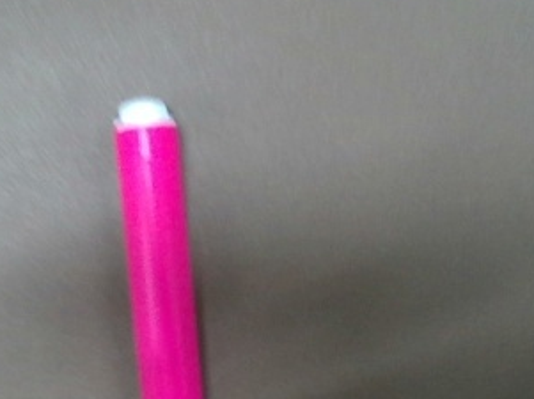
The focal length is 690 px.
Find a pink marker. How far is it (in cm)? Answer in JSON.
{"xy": [148, 142], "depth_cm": 15.5}
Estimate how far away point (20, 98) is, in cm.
16.3
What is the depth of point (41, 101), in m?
0.16
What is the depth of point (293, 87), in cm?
16.4
